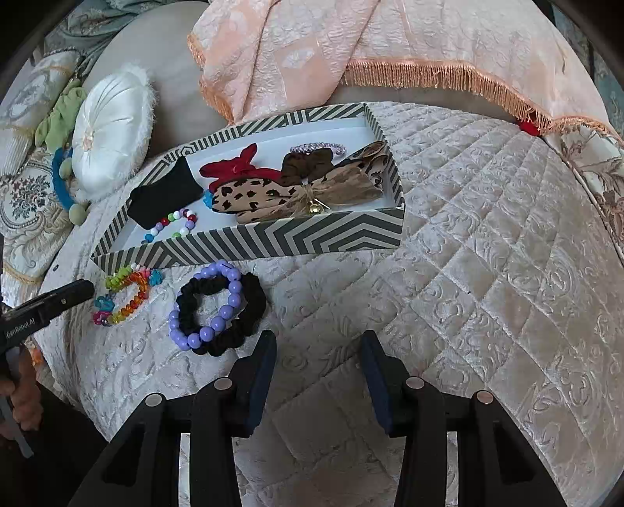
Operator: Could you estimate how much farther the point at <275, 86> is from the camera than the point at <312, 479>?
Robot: 10.3 inches
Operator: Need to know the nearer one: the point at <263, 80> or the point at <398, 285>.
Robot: the point at <398, 285>
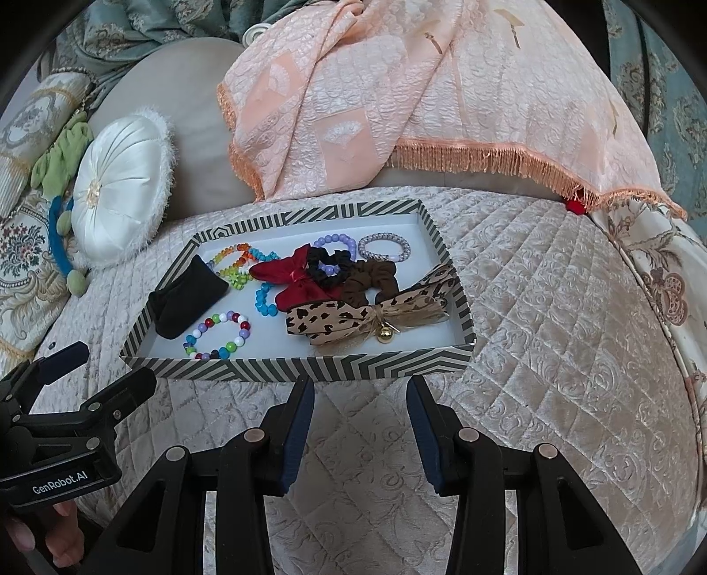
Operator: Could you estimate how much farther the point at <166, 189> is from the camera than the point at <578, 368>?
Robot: 9.0 inches
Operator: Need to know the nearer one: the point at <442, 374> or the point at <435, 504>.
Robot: the point at <435, 504>
